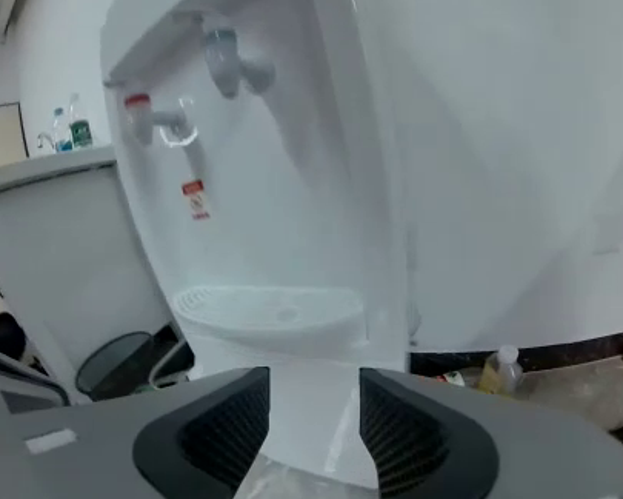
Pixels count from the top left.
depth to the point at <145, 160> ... 22.2 centimeters
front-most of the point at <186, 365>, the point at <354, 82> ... the point at <354, 82>
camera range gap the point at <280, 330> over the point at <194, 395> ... 10.5 centimeters
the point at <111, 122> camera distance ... 20.0 centimeters
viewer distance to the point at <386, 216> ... 13.7 centimeters
